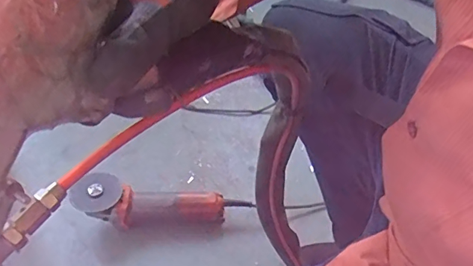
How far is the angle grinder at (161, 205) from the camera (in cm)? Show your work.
Endpoints: (69, 191), (255, 205)
Real span: about 37.3 cm
Span in pixels = sqrt((255 - 69)^2 + (205 - 191)^2) = 187 px
Focal length: about 460 px
Distance = focal length * real span / span in pixels = 460 * 37.3 / 187 = 91.8 cm
